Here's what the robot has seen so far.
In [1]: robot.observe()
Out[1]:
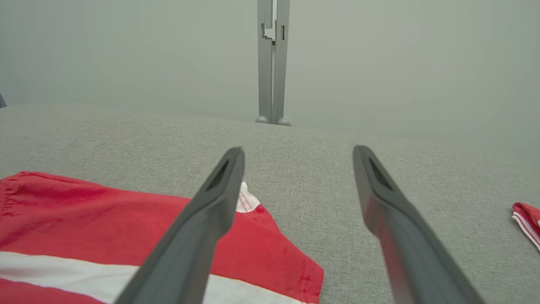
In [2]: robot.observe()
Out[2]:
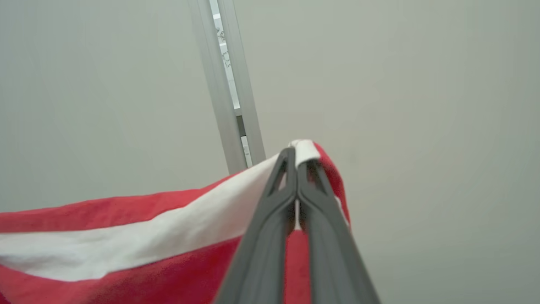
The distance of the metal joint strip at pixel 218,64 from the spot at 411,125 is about three hundred ninety-four millimetres.
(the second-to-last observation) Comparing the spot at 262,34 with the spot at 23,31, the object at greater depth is the spot at 23,31.
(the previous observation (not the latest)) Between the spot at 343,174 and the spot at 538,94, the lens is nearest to the spot at 343,174.
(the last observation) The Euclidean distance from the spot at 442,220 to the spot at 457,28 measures three hundred fifty-four millimetres.
